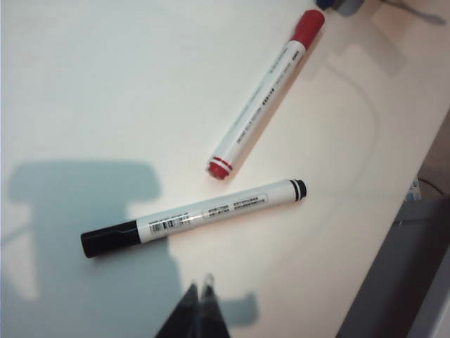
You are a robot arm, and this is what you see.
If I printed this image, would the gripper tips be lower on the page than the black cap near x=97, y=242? yes
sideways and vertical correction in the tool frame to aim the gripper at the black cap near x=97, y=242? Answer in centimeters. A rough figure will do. left 7 and down 5
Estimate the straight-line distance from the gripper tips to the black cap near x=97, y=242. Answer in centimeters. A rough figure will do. 11
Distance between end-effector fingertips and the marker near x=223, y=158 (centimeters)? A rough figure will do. 12
